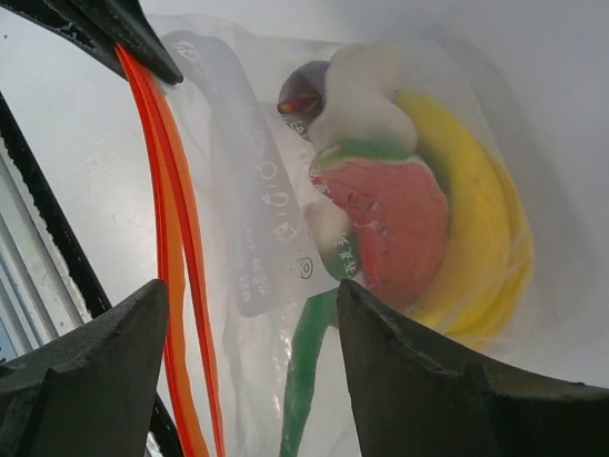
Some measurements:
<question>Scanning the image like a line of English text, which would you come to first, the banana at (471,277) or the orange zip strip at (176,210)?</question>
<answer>the orange zip strip</answer>
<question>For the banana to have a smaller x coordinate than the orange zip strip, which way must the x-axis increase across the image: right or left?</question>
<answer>left</answer>
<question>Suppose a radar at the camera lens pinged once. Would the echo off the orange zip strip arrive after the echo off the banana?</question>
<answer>no</answer>
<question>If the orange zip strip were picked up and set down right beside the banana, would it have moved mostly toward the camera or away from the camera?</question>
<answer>away from the camera</answer>
